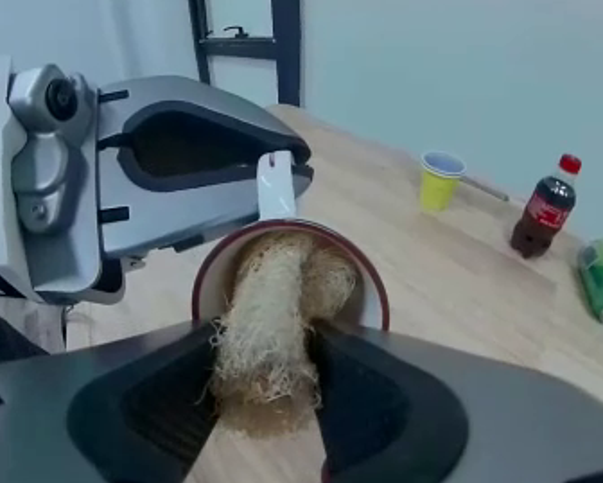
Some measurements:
For this image, determine the depth of pixel (266, 38). -> Approximately 1.111 m.
Please report the distance between the lens and pixel (320, 149). -> Approximately 0.623 m.
I want to know how far pixel (227, 2) is from the camera. -> Approximately 1.155 m.
Calculate the distance from pixel (318, 236) to pixel (131, 6). -> Approximately 2.416 m.
Distance from camera: which is greater, pixel (402, 178) or pixel (131, 6)? -> Pixel (131, 6).
Which is more close to camera, pixel (474, 329) or pixel (318, 236)? -> Pixel (318, 236).
In the actual world, pixel (227, 2) is how far from pixel (320, 149)? -> Approximately 1.350 m.
